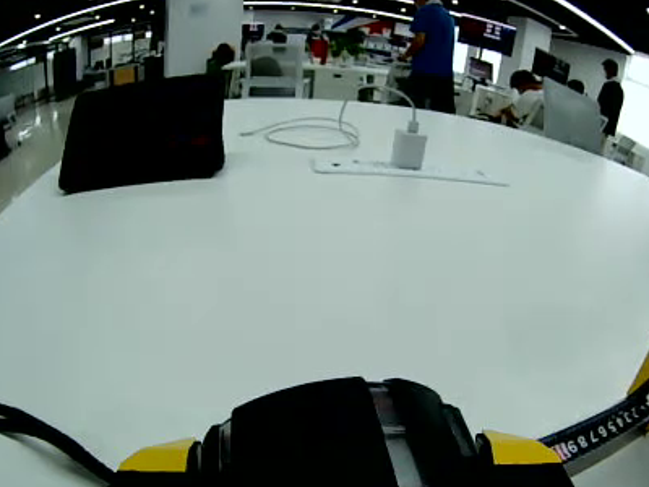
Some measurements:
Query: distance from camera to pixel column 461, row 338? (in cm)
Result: 20.7 centimeters
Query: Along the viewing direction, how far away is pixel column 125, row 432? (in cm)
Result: 13.5 centimeters
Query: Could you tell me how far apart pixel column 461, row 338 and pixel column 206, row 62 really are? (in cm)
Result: 516.9 centimeters
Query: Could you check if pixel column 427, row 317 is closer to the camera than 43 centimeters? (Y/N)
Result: Y
